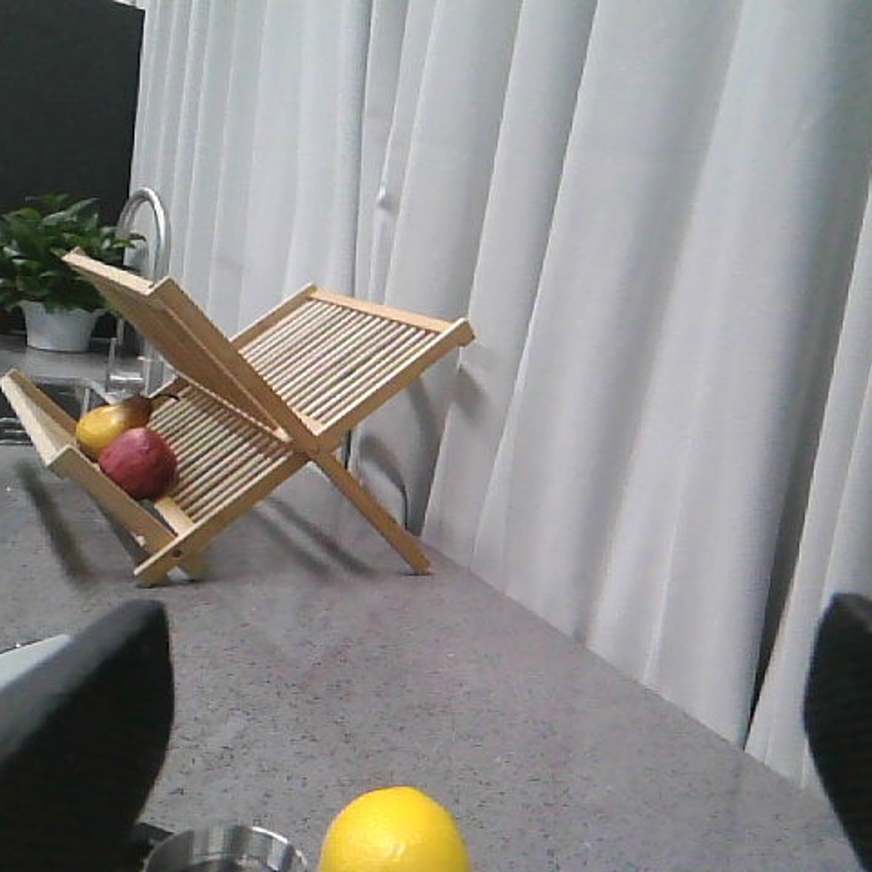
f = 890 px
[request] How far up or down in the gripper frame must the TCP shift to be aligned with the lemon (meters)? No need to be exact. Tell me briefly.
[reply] Approximately 0.23 meters down.
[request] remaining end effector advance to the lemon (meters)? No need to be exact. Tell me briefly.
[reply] Estimated 0.19 meters.
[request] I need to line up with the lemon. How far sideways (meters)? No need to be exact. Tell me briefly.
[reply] Close to 0.05 meters to the left.
